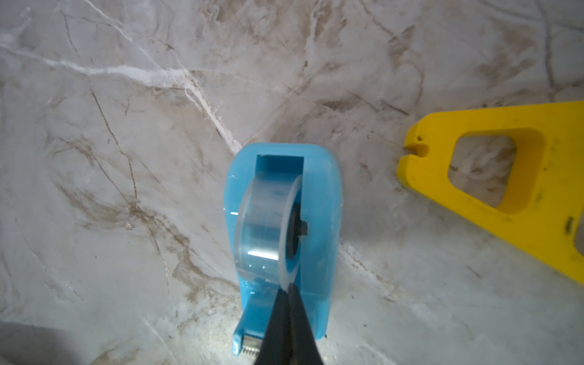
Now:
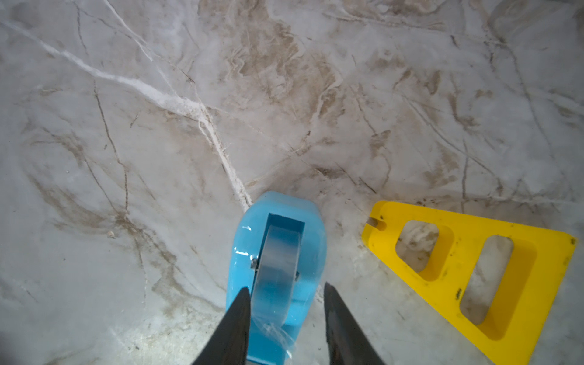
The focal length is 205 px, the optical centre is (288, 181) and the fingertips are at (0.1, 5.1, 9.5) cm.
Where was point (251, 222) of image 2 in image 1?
[237, 170]
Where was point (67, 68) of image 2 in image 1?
[66, 75]
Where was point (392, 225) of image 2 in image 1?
[438, 145]
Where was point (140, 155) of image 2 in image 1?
[139, 141]
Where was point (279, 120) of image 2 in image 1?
[268, 59]
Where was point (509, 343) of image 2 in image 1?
out of view
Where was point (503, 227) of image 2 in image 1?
out of view
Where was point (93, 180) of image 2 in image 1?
[105, 176]
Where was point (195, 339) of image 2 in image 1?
[222, 324]
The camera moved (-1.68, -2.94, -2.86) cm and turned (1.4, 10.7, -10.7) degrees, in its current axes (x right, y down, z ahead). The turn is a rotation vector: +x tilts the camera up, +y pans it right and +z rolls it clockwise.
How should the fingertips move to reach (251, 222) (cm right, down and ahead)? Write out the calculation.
Same point in image 1: (237, 170)
Lens distortion: small
With the camera's turn undone = (237, 170) rotated by (-1.4, -10.7, 10.7) degrees = (197, 161)
Parallax in y = 161 - 222 = -61 px
Pixels from centre = 161 - 181 = -20 px
Depth = (focal length · move down - pixels from centre · move ahead) / parallax = (205 · (-2.94) - (-20) · (-2.86)) / (-61) = (-602.7 - 57.2) / (-61) = -659.9 / (-61) = 10.8 cm
Right of the camera ≈ -1.9 cm
Down from the camera ≈ 2.0 cm
Offset = (right, down, depth) - fingertips = (-1.9, 2.0, 10.8) - (0.1, 5.1, 9.5) = (-2.0, -3.1, 1.3) cm
Between the fingers? no
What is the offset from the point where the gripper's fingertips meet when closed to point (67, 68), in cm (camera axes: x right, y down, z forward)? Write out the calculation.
Same point in image 1: (66, 75)
Lens distortion: small
With the camera's turn undone = (66, 75) rotated by (-1.4, -10.7, 10.7) degrees = (-1, 2)
Parallax in x = -1 - 67 = -68 px
Pixels from centre = -1 - 288 = -289 px
Depth = (focal length · move right - pixels from centre · move ahead) / parallax = (205 · (-1.68) - (-289) · (-2.86)) / (-68) = (-344.4 - 826.54) / (-68) = -1170.94 / (-68) = 17.2 cm
Right of the camera ≈ -18.6 cm
Down from the camera ≈ -8.9 cm
Offset = (right, down, depth) - fingertips = (-18.6, -8.9, 17.2) - (0.1, 5.1, 9.5) = (-18.7, -14.0, 7.7) cm
Between the fingers? no
